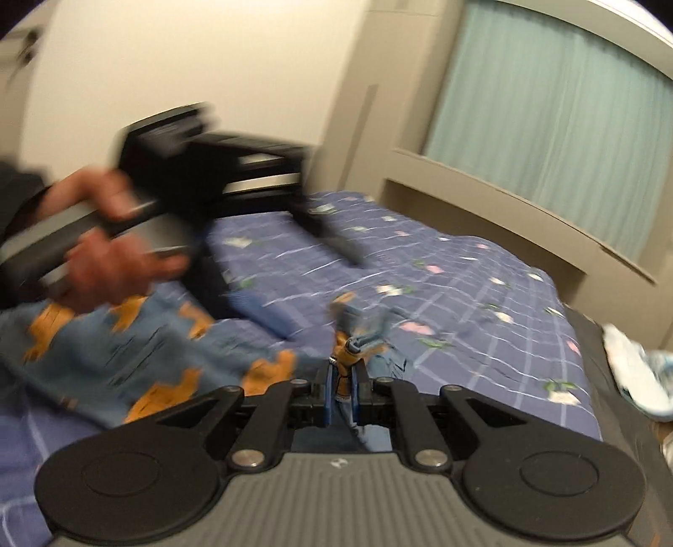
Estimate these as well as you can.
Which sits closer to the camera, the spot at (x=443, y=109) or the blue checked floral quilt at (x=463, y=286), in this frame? The blue checked floral quilt at (x=463, y=286).
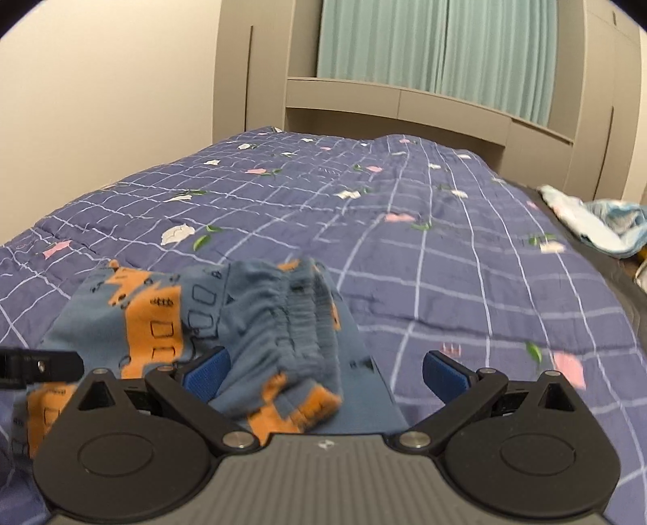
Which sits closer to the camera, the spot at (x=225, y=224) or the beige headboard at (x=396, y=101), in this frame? The spot at (x=225, y=224).
